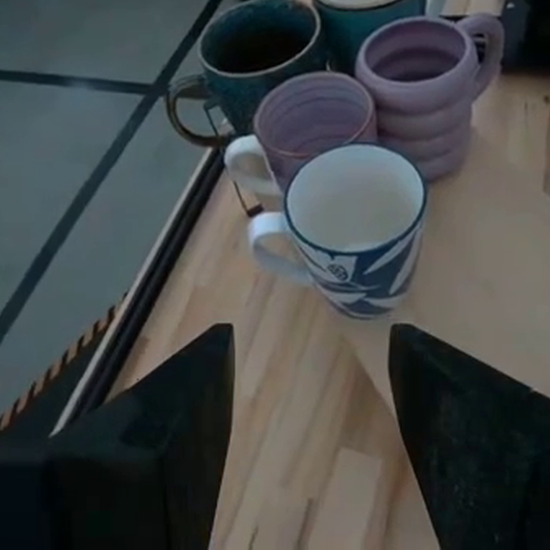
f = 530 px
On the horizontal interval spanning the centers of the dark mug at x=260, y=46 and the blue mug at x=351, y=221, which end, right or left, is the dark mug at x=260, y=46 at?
left
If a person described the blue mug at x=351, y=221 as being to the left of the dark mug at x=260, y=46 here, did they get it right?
no
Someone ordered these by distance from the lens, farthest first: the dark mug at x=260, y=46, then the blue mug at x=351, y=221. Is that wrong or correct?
correct
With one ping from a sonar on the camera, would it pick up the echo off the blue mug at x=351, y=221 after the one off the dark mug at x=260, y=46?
no
